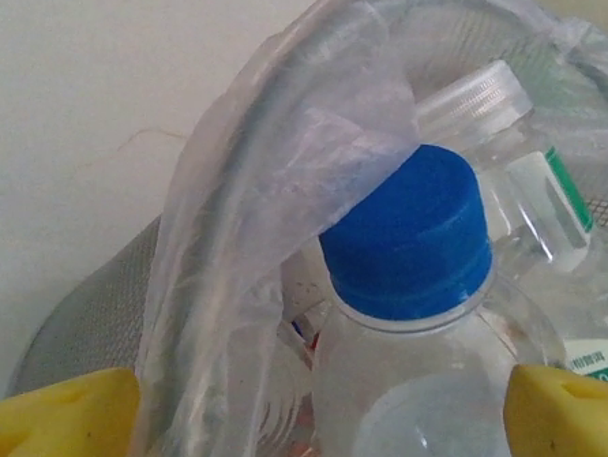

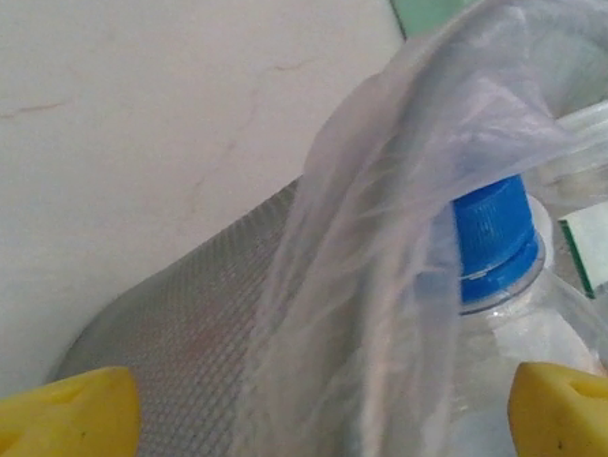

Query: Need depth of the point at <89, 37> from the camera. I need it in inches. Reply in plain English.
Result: Depth: 14.2 inches.
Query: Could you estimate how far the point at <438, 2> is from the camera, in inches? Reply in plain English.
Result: I'd say 21.3 inches.
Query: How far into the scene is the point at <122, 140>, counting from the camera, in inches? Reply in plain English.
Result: Its depth is about 14.0 inches.
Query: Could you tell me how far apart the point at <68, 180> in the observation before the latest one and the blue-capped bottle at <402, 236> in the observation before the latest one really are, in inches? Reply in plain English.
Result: About 11.8 inches, straight-line.
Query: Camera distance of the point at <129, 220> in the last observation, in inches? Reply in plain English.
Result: 13.6 inches, roughly.
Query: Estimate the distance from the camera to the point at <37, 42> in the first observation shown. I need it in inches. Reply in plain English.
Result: The camera is 13.9 inches from the point at <37, 42> in the first observation shown.
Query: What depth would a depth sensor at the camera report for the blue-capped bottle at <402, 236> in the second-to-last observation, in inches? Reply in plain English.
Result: Roughly 3.9 inches.
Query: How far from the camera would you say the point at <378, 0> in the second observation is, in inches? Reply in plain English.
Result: It's about 22.5 inches away.
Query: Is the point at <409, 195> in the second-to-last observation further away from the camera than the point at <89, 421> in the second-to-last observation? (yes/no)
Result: Yes.
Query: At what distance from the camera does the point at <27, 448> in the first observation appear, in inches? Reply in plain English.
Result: Maybe 2.7 inches.
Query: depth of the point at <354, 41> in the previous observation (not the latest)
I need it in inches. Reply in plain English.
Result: About 4.5 inches.
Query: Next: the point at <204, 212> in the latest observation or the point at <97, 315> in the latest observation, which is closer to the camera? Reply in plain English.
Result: The point at <97, 315> in the latest observation is closest.
